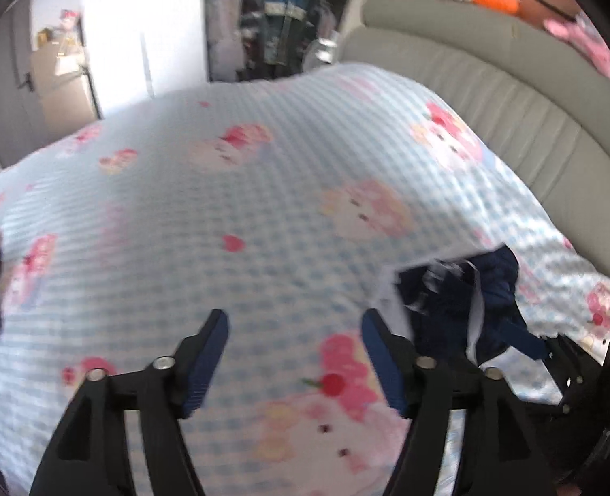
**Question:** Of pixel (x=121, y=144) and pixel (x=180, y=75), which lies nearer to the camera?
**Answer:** Pixel (x=121, y=144).

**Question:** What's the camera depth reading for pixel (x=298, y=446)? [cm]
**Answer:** 20.3 centimetres.

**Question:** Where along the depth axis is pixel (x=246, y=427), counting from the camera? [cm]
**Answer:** 21.1 centimetres.

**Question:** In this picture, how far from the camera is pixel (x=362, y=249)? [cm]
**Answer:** 36.0 centimetres.

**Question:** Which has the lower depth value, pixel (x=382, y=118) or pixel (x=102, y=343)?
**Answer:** Pixel (x=102, y=343).

